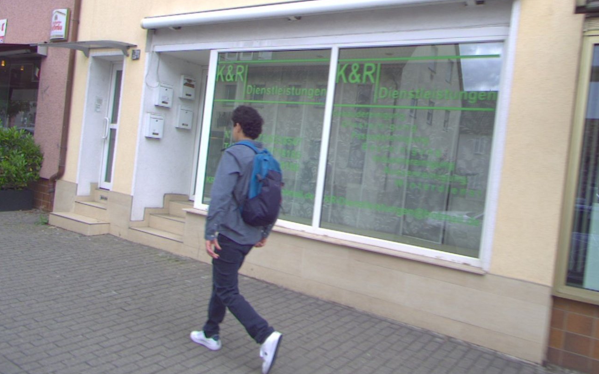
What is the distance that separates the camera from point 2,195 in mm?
7907

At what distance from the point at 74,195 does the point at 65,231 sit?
727 mm

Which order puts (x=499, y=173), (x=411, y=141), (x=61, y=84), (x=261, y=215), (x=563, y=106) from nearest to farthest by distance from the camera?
(x=261, y=215) → (x=563, y=106) → (x=499, y=173) → (x=411, y=141) → (x=61, y=84)

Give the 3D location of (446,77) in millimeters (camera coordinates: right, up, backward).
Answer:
(1661, 1181, -5008)

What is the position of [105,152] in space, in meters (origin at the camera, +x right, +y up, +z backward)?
(-3.10, 0.54, -7.70)

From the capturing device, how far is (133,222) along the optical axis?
6.67 metres

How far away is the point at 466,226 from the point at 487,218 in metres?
0.66

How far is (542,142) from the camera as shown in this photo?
357cm

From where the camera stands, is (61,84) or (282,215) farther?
(61,84)

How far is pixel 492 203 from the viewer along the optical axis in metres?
3.87

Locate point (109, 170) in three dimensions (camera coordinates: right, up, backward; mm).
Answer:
(-3042, 256, -7765)

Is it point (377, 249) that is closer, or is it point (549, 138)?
point (549, 138)

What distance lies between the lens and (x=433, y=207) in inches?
194

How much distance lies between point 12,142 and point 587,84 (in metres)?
8.32

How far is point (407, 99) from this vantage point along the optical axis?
14.4ft

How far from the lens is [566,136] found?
11.4 ft

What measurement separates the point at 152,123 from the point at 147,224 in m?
1.38

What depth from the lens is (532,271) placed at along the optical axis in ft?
11.7

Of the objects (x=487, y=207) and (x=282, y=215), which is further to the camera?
(x=487, y=207)

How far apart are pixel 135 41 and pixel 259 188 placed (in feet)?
15.2

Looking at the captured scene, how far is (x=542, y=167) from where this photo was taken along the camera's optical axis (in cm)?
355

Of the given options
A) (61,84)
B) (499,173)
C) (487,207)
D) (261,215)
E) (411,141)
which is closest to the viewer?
(261,215)

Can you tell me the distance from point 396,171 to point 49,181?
6.30 metres
